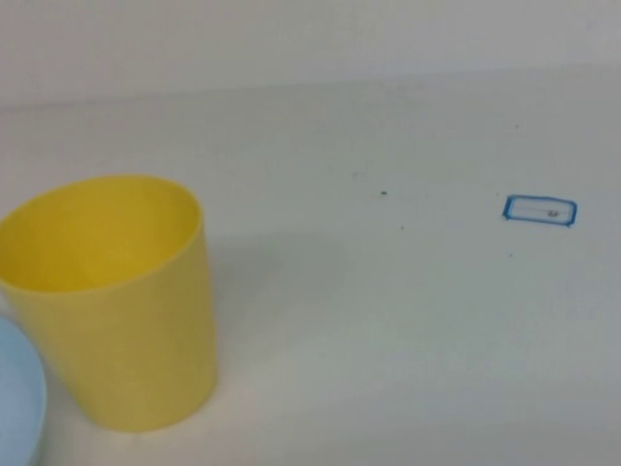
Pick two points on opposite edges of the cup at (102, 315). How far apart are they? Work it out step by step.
Real size ~ 10.6 cm
Opposite edges: (87, 181), (116, 430)
Size in the image = sqrt((116 - 87)**2 + (430 - 181)**2) = 251 px
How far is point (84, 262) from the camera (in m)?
0.328
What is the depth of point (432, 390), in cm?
33.4
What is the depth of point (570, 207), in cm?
42.9
